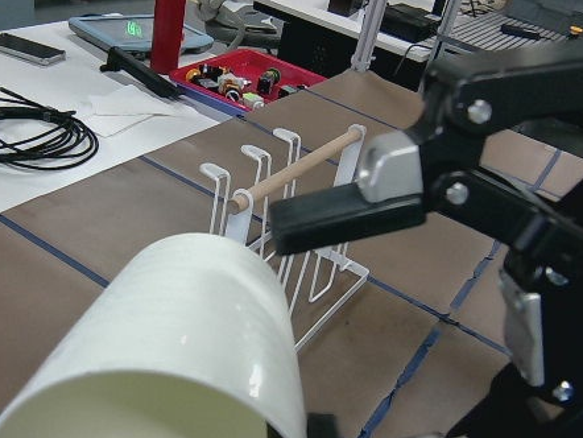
Query: Compare the depth of pixel 52,250 and pixel 98,141; which is closer to the camera?
Result: Pixel 52,250
Query: Compare the depth of pixel 330,191 and pixel 404,115; which is closer to the camera?
Result: Pixel 330,191
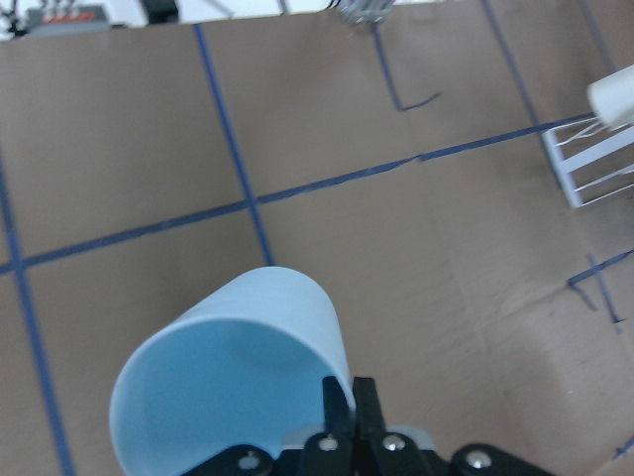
Query: Compare the depth of pixel 503,445 and pixel 466,36; which is closer to the camera?
Result: Pixel 503,445
Query: Compare the depth of pixel 183,298 and pixel 445,362; which is closer to the camera?
Result: Pixel 183,298
